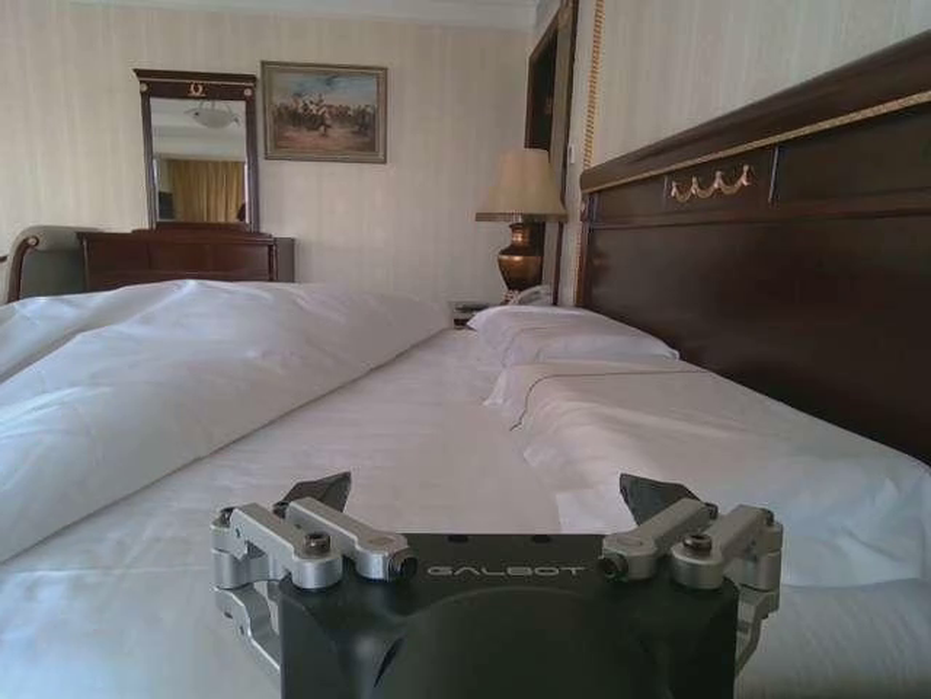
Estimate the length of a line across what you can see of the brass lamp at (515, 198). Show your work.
Actual size ≈ 57.7 cm
Edges: (502, 156), (539, 274)
Apparent size = √((539 - 502)² + (274 - 156)²) = 124 px
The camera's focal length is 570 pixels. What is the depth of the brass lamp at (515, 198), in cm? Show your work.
Depth = focal length · actual size / apparent size = 570 · 57.7 / 124 = 265.2 cm
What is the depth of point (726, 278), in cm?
123.8
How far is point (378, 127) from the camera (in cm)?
381.1
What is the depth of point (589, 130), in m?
2.379
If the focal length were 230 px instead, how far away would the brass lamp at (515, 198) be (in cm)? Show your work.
Depth = focal length · actual size / apparent size = 230 · 57.7 / 124 = 107.0 cm
